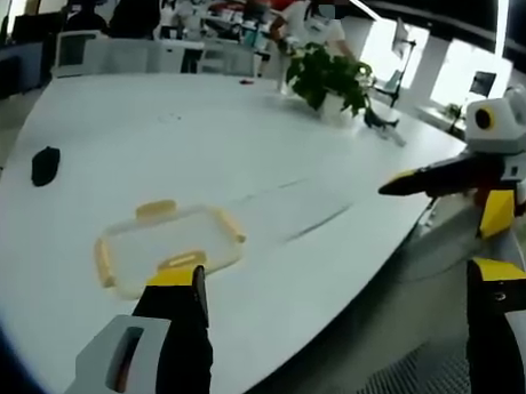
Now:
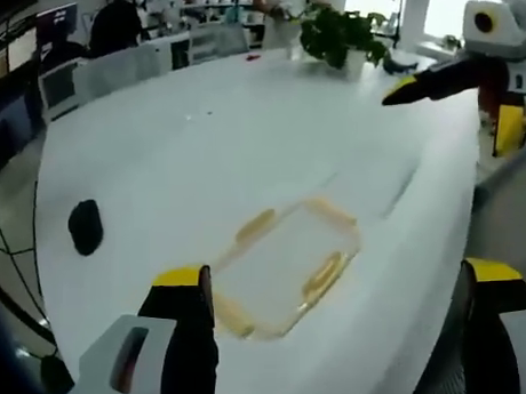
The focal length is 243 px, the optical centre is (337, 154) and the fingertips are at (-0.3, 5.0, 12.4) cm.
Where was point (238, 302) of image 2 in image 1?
[114, 259]
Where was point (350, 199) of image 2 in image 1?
[254, 220]
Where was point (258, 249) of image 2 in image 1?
[153, 231]
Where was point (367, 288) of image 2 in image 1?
[223, 295]
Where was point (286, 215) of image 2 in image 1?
[189, 213]
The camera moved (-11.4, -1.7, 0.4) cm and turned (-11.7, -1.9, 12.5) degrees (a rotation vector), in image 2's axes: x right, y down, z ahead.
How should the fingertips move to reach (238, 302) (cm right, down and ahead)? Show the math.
Match in image 1: (114, 259)
Lens distortion: too large to triangulate
Estimated depth ~ 19.9 cm
Right of the camera ~ -10.2 cm
Down from the camera ~ 15.1 cm
Offset = (right, down, depth) - fingertips = (-10.2, 15.1, 19.9) - (-0.3, 5.0, 12.4) = (-9.9, 10.1, 7.5) cm
Would closing now pinch that exact spot? no
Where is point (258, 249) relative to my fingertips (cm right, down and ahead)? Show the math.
Match in image 1: (153, 231)
Lens distortion: too large to triangulate
Estimated depth ~ 26.1 cm
Right of the camera ~ -9.3 cm
Down from the camera ~ 11.3 cm
Offset = (right, down, depth) - fingertips = (-9.3, 11.3, 26.1) - (-0.3, 5.0, 12.4) = (-9.0, 6.3, 13.7) cm
Would closing now pinch that exact spot? no
